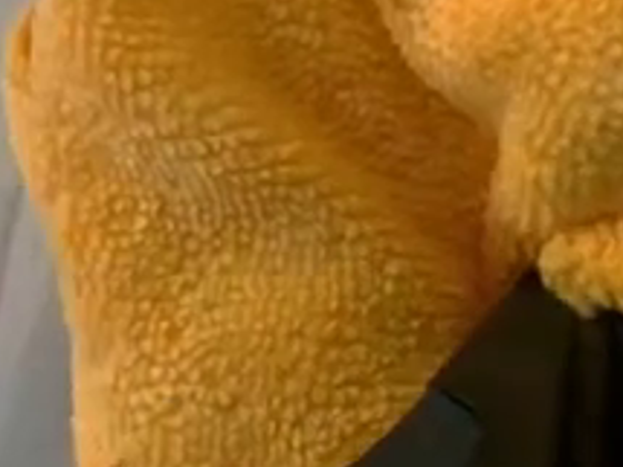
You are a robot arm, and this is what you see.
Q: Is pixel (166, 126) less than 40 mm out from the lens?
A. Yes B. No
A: B
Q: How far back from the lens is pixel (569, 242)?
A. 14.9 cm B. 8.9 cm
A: B
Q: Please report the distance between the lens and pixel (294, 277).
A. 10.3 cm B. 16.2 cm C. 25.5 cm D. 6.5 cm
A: A
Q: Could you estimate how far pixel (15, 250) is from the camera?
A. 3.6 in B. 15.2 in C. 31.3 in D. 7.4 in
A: D
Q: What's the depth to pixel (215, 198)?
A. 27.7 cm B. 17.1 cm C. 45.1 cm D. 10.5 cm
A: D
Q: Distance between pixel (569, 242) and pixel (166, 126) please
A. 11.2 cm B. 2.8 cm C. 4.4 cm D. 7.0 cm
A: C
